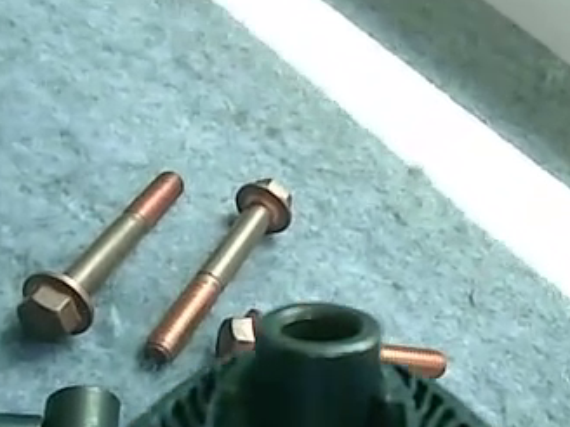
Which one is closer to the lens, the point at [44, 205] or the point at [419, 219], in this image? Answer: point at [44, 205]
Checking: how far is the point at [218, 341] from my camera right now in millimetres? Digits only. Answer: 232
Can you tell how far the point at [520, 299] is from the camera in millimetres? Digits only. Answer: 295
depth of the point at [30, 170]
Answer in millimetres. Digits only. Answer: 259
